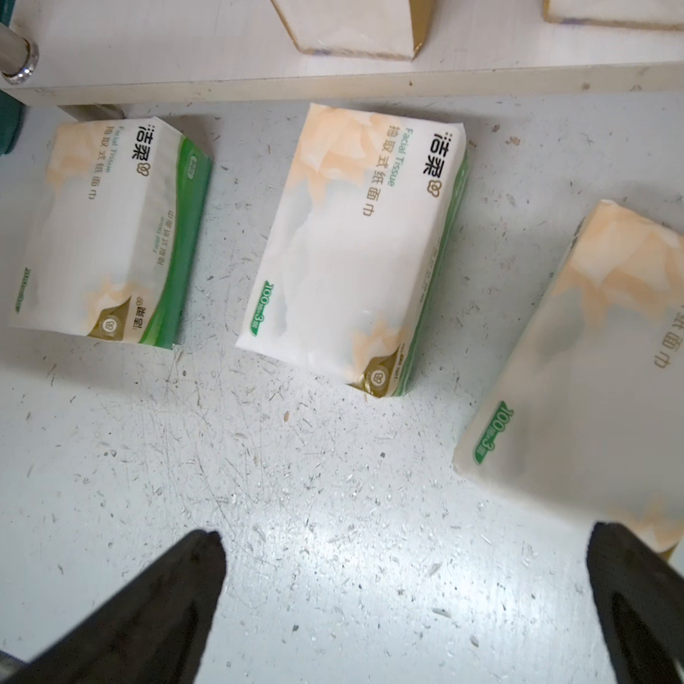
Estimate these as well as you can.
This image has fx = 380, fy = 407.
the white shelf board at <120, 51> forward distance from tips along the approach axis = 22 cm
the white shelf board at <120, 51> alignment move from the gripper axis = Left by 17 cm, up by 13 cm
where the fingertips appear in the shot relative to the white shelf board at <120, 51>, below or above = Below
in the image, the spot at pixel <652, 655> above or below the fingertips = Below
